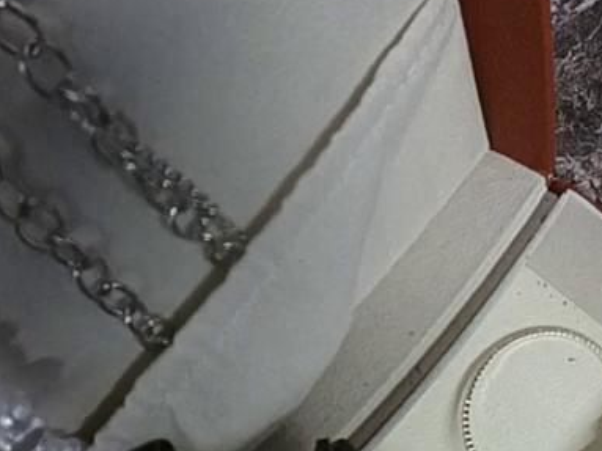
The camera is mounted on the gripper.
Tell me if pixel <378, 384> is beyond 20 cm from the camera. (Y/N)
N
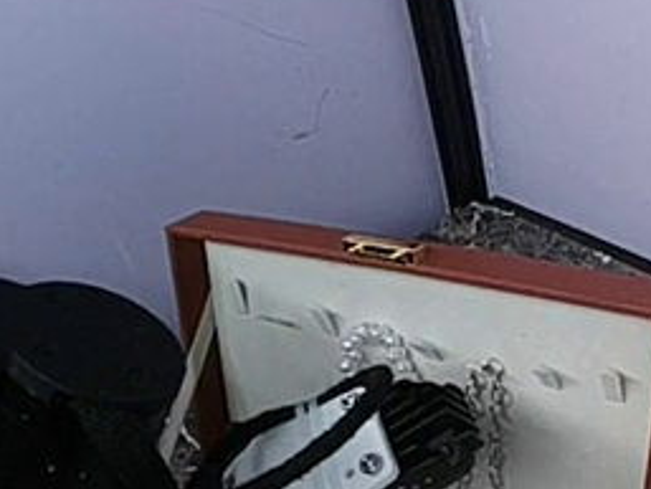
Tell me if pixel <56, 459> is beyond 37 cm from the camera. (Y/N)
N
